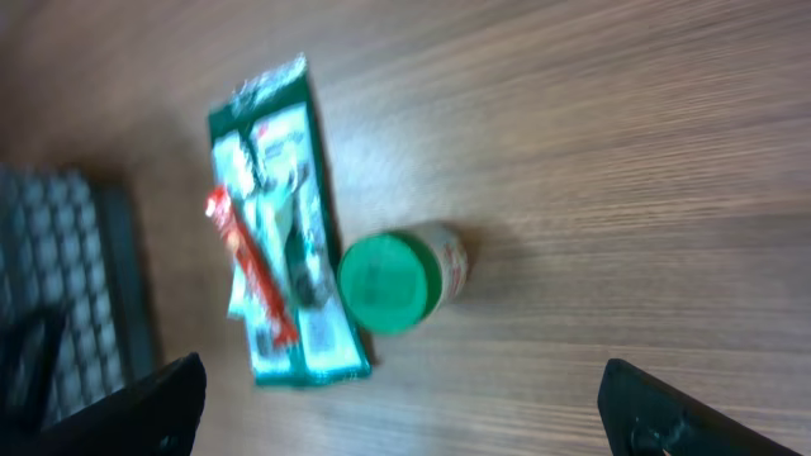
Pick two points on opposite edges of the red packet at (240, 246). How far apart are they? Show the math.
Actual span ≈ 15.0 cm
Endpoints: (213, 193), (290, 344)
Span in pixels = sqrt((290 - 213)^2 + (344 - 193)^2) = 169 px
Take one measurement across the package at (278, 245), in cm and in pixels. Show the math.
Actual span ≈ 29.9 cm
Endpoints: (245, 84), (308, 384)
Span in pixels = sqrt((308 - 245)^2 + (384 - 84)^2) = 307 px
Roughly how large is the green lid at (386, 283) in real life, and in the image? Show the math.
Actual span ≈ 6.8 cm
Endpoints: (338, 283), (440, 283)
Span in pixels = 440 - 338 = 102 px
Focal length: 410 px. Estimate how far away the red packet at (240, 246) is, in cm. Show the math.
Depth = focal length * actual span / span in pixels = 410 * 15.0 / 169 = 36.4 cm
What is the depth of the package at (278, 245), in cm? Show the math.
Depth = focal length * actual span / span in pixels = 410 * 29.9 / 307 = 39.9 cm
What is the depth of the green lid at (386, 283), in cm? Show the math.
Depth = focal length * actual span / span in pixels = 410 * 6.8 / 102 = 27.3 cm
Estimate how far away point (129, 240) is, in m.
0.513
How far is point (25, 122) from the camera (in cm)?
60.9
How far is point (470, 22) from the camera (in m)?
0.301
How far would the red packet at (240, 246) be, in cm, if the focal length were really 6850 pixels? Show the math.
Depth = focal length * actual span / span in pixels = 6850 * 15.0 / 169 = 608.0 cm
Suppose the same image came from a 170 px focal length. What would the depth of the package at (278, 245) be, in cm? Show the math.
Depth = focal length * actual span / span in pixels = 170 * 29.9 / 307 = 16.6 cm
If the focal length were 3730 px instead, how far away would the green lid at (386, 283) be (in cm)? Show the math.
Depth = focal length * actual span / span in pixels = 3730 * 6.8 / 102 = 248.7 cm
